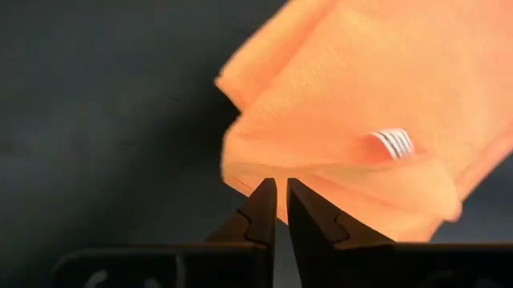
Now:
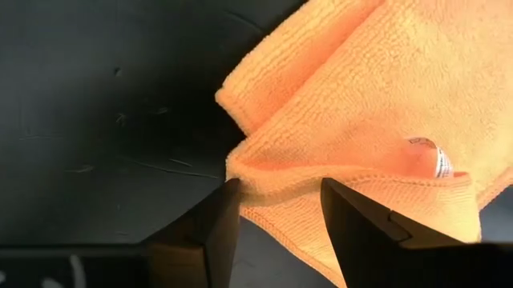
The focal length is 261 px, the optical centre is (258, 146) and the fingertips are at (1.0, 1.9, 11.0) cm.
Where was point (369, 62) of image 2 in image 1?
[331, 51]
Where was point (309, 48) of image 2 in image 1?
[283, 44]
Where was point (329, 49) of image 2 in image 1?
[298, 43]
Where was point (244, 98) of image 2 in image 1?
[238, 83]
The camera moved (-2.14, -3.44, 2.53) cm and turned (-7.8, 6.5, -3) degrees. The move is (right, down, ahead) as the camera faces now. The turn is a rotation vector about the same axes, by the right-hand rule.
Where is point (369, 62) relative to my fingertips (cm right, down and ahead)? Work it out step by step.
Same point in image 1: (331, 51)
Lens distortion: small
Corrected for the turn = (331, 51) rotated by (7.8, -6.5, 3) degrees = (309, 15)
Disparity in x = 309 - 369 = -60 px
Pixels from centre = 309 - 258 = 51 px
Depth = (focal length · move right - pixels from centre · move ahead) / disparity = (261 · (-2.14) - 51 · 2.53) / (-60) = (-558.54 - 129.03) / (-60) = -687.57 / (-60) = 11.5 cm
Right of the camera = (x - centre x) · depth / focal length = (369 - 258) · 11.5 / 261 = 4.9 cm
Down from the camera = (y - centre y) · depth / focal length = (62 - 146) · 11.5 / 261 = -3.7 cm
From the fingertips = (right, down, depth) - fingertips = (4.9, -3.7, 11.5) - (1.0, 1.9, 11.0) = (3.9, -5.6, 0.5) cm
Would closing now pinch that exact spot? no
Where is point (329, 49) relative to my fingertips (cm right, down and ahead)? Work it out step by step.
Same point in image 1: (298, 43)
Lens distortion: small
Corrected for the turn = (298, 43) rotated by (7.8, -6.5, 3) degrees = (276, 3)
Disparity in x = 276 - 329 = -53 px
Pixels from centre = 276 - 258 = 18 px
Depth = (focal length · move right - pixels from centre · move ahead) / disparity = (261 · (-2.14) - 18 · 2.53) / (-53) = (-558.54 - 45.54) / (-53) = -604.08 / (-53) = 11.4 cm
Right of the camera = (x - centre x) · depth / focal length = (329 - 258) · 11.4 / 261 = 3.1 cm
Down from the camera = (y - centre y) · depth / focal length = (49 - 146) · 11.4 / 261 = -4.2 cm
From the fingertips = (right, down, depth) - fingertips = (3.1, -4.2, 11.4) - (1.0, 1.9, 11.0) = (2.1, -6.1, 0.4) cm
Would closing now pinch that exact spot? no
